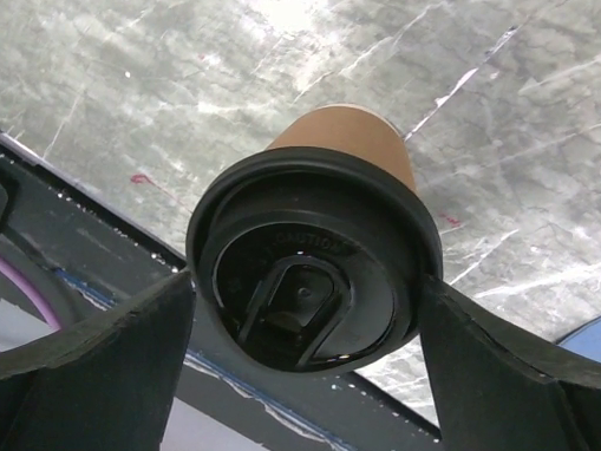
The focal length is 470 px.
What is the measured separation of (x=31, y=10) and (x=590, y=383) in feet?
0.874

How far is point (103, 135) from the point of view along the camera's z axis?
257 millimetres

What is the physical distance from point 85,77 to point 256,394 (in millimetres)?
243

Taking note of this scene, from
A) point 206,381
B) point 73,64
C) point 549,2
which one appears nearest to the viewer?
point 549,2

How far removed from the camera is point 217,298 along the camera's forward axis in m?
0.159

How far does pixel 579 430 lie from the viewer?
0.180 feet

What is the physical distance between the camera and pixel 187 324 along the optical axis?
145 millimetres

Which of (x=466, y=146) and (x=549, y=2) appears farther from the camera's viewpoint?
(x=466, y=146)

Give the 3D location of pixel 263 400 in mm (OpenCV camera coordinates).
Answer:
(-28, 133, 351)

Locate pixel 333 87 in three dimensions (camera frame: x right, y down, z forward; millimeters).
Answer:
(15, -64, 216)

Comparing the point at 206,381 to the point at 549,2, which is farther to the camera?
the point at 206,381

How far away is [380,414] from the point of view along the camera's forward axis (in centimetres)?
33.9

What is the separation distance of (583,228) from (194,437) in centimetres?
34.6

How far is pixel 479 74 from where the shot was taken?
199 mm

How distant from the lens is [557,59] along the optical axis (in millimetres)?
189

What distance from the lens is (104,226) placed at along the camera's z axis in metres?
0.290

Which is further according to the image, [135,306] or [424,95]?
[424,95]

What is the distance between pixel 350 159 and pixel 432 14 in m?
0.095

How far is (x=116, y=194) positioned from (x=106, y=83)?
6.7 cm

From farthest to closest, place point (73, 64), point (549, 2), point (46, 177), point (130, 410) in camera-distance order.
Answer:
point (46, 177), point (73, 64), point (549, 2), point (130, 410)

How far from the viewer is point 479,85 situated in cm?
20.2

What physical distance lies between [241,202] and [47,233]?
0.214 meters

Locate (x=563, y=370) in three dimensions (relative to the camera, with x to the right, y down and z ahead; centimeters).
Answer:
(4.3, 2.4, 7.3)
